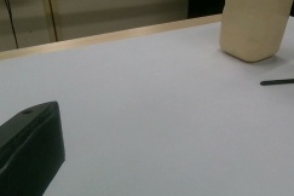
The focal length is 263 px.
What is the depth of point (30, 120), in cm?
7.3
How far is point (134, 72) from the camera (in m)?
0.379
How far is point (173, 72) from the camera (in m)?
0.384
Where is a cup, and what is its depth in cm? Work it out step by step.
Position in the image: (257, 21)
Edges: (222, 15), (286, 28)
Apparent size = √((286 - 222)² + (28 - 15)²) = 65 px
Real size ≈ 10.1 cm
Distance = focal length × real size / apparent size = 263 × 10.1 / 65 = 40.9 cm
